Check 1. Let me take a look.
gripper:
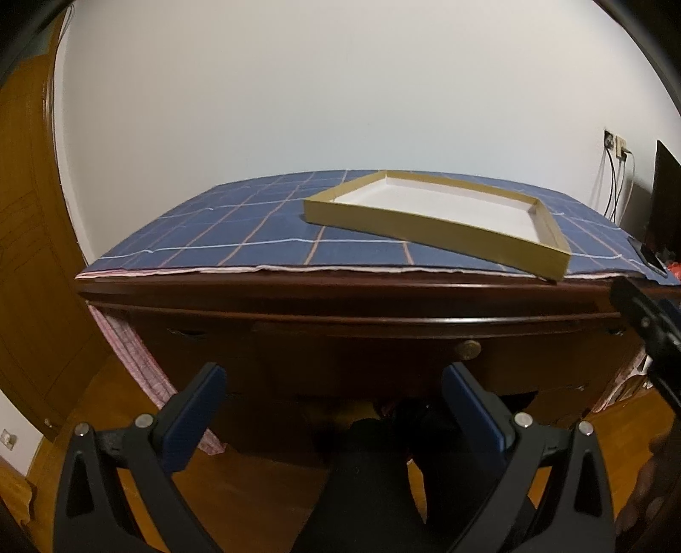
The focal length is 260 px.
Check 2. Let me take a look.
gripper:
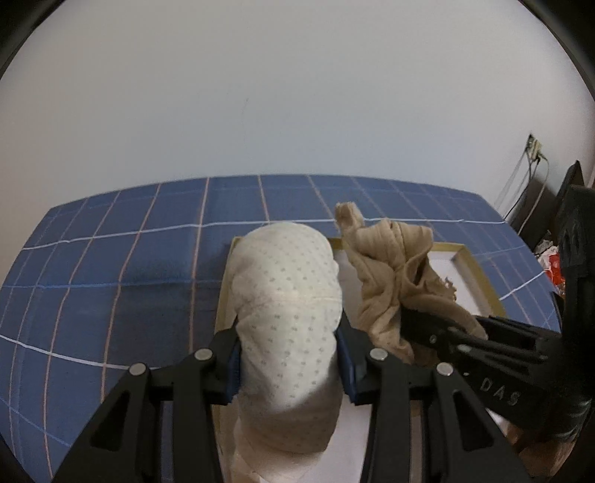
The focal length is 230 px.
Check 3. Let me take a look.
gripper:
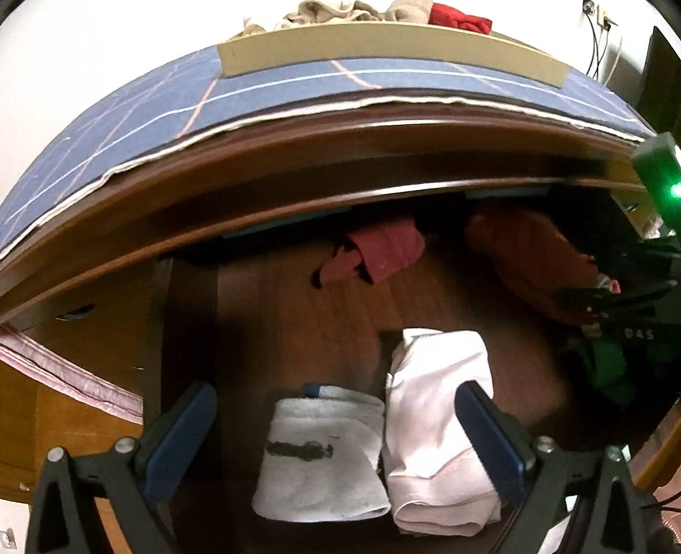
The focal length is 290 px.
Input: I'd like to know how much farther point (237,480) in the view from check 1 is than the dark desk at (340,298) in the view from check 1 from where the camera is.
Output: 50.9 centimeters.
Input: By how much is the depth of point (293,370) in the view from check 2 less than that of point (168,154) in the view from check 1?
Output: 74.9 centimeters.
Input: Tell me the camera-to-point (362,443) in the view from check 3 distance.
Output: 14.4 centimeters.
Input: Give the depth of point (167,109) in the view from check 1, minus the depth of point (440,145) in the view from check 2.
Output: 25.9 centimeters.
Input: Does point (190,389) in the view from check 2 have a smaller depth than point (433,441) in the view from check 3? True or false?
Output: True.
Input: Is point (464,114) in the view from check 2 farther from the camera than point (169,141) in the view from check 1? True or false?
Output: False.
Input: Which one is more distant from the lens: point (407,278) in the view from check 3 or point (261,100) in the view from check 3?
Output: Point (407,278) in the view from check 3.
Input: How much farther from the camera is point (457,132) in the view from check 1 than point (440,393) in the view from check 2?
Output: 59.9 centimeters.
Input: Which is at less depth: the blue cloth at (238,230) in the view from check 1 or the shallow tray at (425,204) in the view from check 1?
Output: The blue cloth.
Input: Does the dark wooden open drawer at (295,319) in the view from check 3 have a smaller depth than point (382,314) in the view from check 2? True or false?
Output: False.
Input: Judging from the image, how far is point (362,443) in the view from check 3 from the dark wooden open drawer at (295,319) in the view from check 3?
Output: 10.6 centimeters.
